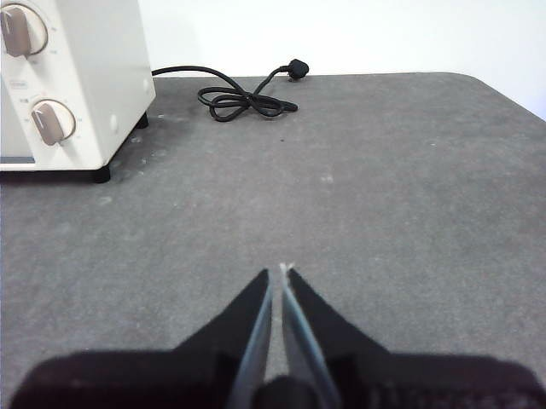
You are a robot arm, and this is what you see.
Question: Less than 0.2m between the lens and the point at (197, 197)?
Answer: nope

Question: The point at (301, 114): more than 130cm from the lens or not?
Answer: nope

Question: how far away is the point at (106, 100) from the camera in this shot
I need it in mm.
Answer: about 374mm

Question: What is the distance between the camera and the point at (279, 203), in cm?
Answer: about 37.3cm

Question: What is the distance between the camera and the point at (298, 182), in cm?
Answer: about 40.6cm

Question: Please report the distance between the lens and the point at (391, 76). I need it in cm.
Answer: about 72.7cm

